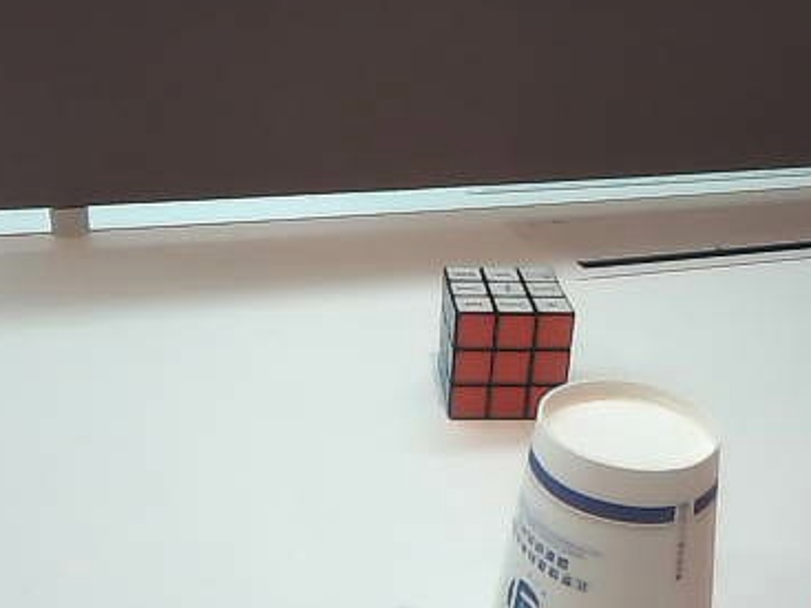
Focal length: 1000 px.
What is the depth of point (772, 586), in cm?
38.7
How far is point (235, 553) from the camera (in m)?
0.384
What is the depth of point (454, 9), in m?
0.701
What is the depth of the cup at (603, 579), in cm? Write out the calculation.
Physical size ≈ 6.2 cm
Opposite edges: (501, 574), (713, 585)
Size in pixels = √((713 - 501)² + (585 - 574)²) = 212 px
Depth = focal length · physical size / size in pixels = 1000 · 6.2 / 212 = 29.2 cm
